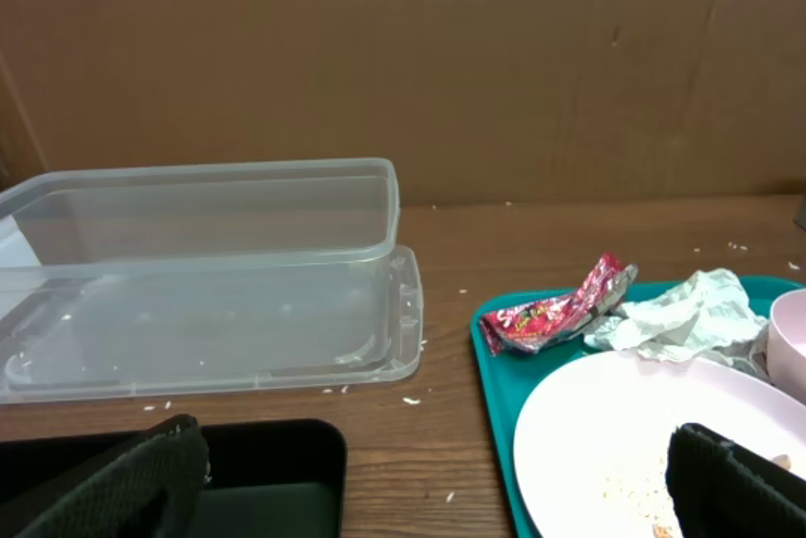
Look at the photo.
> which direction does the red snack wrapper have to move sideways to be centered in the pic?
left
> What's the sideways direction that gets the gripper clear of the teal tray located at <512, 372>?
left
